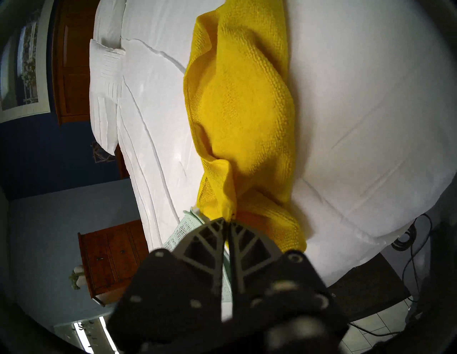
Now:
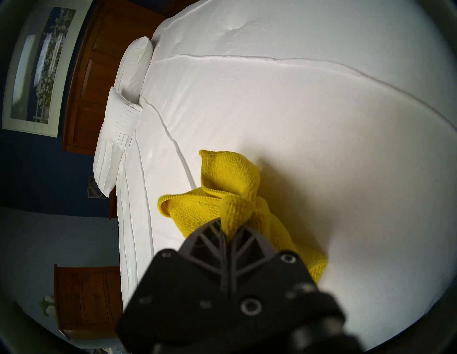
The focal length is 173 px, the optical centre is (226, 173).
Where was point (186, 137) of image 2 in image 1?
[172, 37]
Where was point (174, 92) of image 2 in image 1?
[154, 10]
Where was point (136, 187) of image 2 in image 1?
[135, 128]
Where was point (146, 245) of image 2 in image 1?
[155, 173]
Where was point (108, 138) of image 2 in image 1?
[98, 93]
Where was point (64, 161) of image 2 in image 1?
[63, 134]
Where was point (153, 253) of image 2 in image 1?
[162, 174]
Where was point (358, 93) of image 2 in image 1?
out of view
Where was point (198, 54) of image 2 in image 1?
out of view
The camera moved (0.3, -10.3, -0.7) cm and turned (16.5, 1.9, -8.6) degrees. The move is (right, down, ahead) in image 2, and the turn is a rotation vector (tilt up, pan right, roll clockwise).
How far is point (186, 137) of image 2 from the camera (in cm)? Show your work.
Match in image 1: (172, 37)
Lens distortion: too large to triangulate
Depth: about 36.4 cm
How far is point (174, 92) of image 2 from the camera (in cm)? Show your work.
Match in image 1: (154, 10)
Lens distortion: too large to triangulate
Depth: about 50.6 cm
